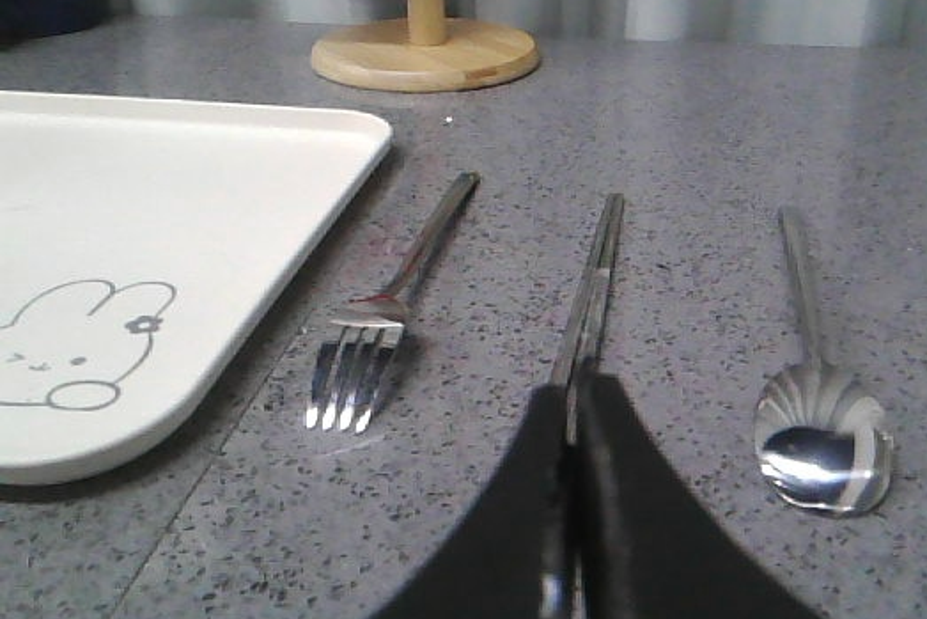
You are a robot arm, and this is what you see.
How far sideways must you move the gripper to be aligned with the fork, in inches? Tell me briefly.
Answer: Roughly 2.7 inches to the left for the fork.
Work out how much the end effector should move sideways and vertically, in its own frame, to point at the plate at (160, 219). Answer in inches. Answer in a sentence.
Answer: It's 6.7 inches to the left and 2.4 inches down.
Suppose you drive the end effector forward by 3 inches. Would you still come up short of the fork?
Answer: Yes.
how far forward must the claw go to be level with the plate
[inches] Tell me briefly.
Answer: About 9.3 inches.
